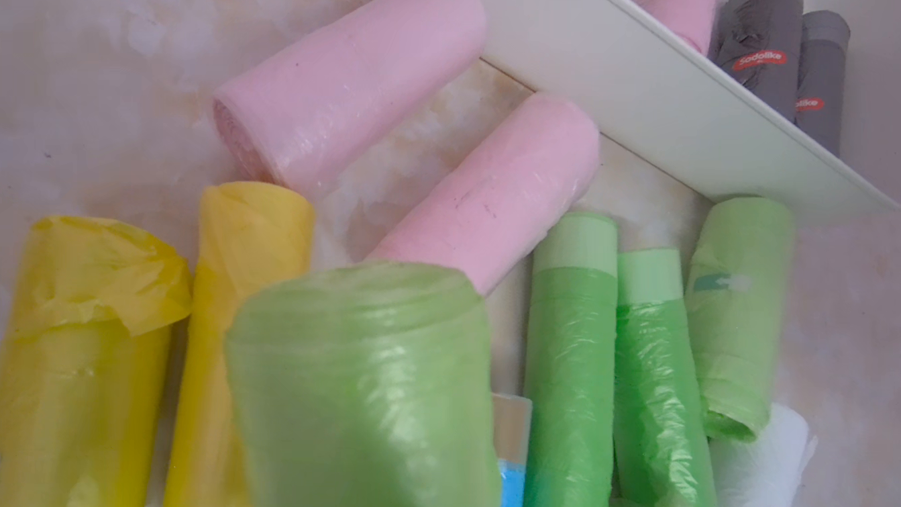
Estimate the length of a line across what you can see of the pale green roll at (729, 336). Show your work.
Actual size: about 13.6 cm
Edges: (715, 437), (750, 197)
Size in pixels = sqrt((750 - 715)^2 + (437 - 197)^2) = 243 px
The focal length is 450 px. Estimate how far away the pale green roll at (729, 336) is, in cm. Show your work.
Depth = focal length * actual size / size in pixels = 450 * 13.6 / 243 = 25.2 cm
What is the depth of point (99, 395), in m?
0.138
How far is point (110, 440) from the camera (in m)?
0.140
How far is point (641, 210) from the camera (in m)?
0.291
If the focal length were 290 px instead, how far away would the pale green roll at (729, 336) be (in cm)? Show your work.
Depth = focal length * actual size / size in pixels = 290 * 13.6 / 243 = 16.2 cm
